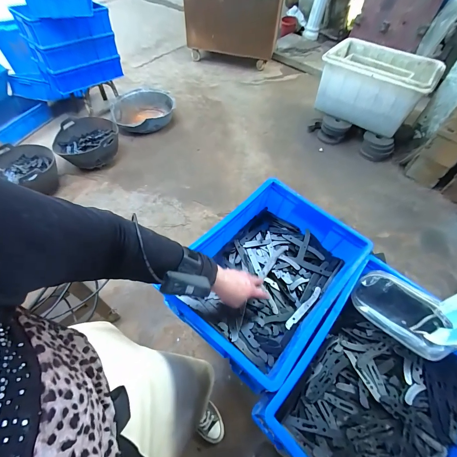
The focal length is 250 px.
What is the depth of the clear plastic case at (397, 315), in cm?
53.4
